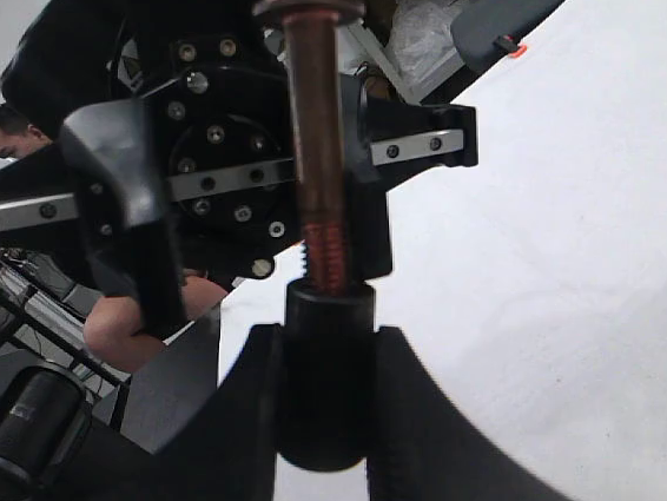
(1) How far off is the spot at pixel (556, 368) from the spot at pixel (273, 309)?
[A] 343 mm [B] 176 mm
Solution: A
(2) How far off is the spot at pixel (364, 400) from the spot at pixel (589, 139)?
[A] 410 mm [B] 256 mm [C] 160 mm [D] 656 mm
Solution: A
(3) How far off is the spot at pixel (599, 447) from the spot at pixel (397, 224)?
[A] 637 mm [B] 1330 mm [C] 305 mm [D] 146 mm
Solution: C
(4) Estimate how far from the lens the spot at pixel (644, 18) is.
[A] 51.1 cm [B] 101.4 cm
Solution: A
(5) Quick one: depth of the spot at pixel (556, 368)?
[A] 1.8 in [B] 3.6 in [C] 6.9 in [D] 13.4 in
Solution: D
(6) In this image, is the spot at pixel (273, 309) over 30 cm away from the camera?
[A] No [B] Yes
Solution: B
